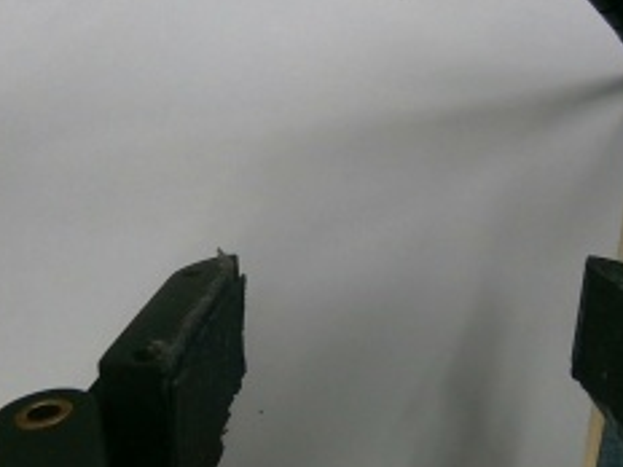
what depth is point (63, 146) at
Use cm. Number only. 23.9
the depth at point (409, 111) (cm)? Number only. 22.9
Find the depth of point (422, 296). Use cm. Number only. 17.4
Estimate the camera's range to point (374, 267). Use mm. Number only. 183
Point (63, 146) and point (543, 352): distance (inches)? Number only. 7.6
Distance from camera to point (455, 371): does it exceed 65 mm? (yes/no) Yes.
